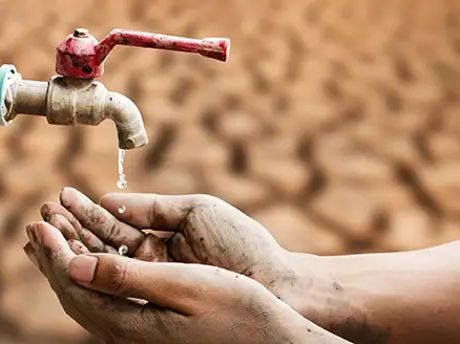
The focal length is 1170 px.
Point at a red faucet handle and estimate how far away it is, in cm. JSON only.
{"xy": [95, 52], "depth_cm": 66.4}
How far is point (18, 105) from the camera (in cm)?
67.6
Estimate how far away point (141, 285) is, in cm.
70.0
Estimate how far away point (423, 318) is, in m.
0.83
